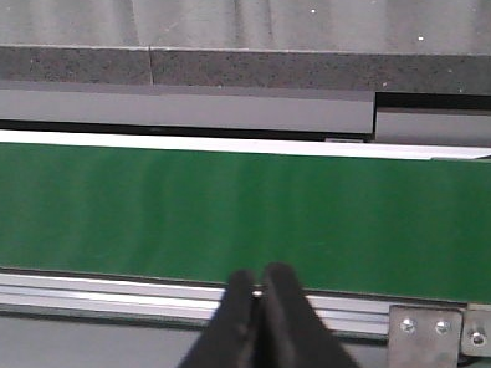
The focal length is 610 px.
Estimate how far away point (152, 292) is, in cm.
31.6
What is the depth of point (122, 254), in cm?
33.4
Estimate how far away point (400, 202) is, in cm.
37.8
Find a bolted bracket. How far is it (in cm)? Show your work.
Position in the image: (423, 332)
Edge pixels: (388, 360), (456, 363)
Span in pixels = √((456 - 388)² + (363 - 360)²) = 68 px
Real span ≈ 3.3 cm
Distance from the camera = focal length · real span / span in pixels = 610 · 3.3 / 68 = 29.6 cm
